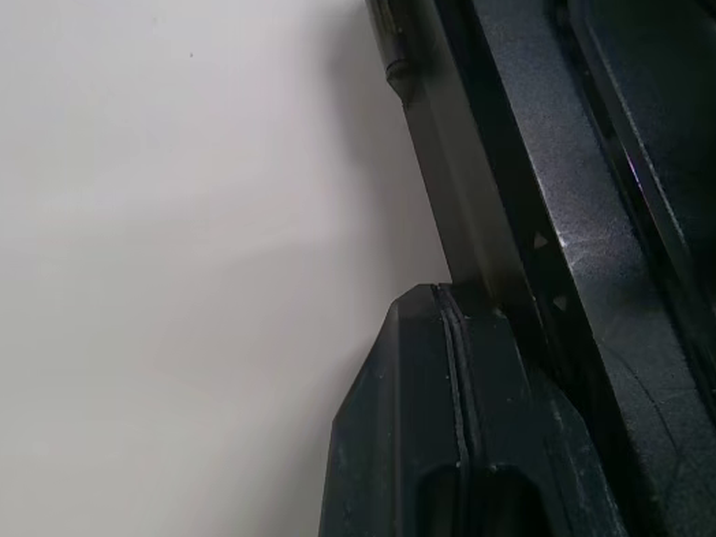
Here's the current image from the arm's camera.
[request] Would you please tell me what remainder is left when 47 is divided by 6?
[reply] The remainder is 5, because 6 times 7 is 42 and 47 minus 42 is 5.
[request] For this image, determine the depth of the spot at pixel (666,227). Answer in centimeters.
[reply] Depth: 7.8 cm.
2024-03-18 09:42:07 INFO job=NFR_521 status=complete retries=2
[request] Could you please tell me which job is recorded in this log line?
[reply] The job recorded in the log line is NFR_521.
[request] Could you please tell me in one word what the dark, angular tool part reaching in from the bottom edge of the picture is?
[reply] Gripper
[request] How far into the scene is the spot at pixel (496,314), counting from the camera in centimeters?
[reply] Roughly 7.5 cm from the viewpoint.
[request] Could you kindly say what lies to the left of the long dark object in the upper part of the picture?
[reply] A plain, pale surface lies to the left of the long dark object.
[request] Could you tell me how far apart the point near (383,19) and the spot at pixel (522,324) really are in centimeters?
[reply] About 6.7 cm apart.
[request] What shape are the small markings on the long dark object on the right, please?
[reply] The small markings are triangles.
